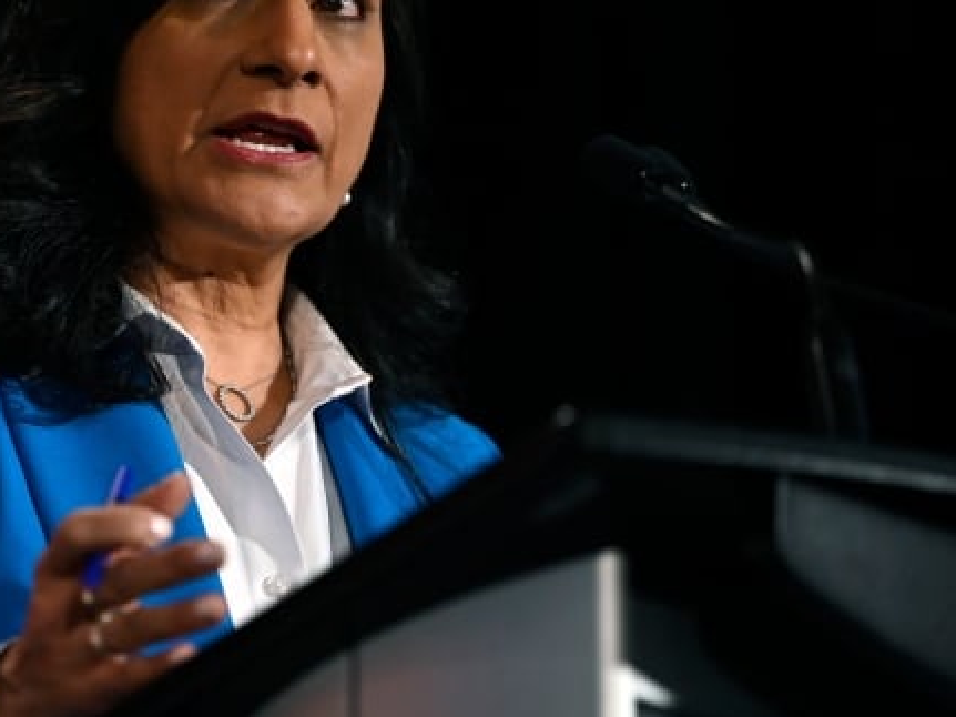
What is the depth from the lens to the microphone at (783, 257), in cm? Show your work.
Edges: (605, 135), (869, 433)
Actual size parallel to the image plane ≈ 15.4 cm
Size in pixels = √((869 - 605)² + (433 - 135)²) = 398 px
Focal length ≈ 6270 px
Distance = focal length × actual size / size in pixels = 6270 × 15.4 / 398 = 242.6 cm
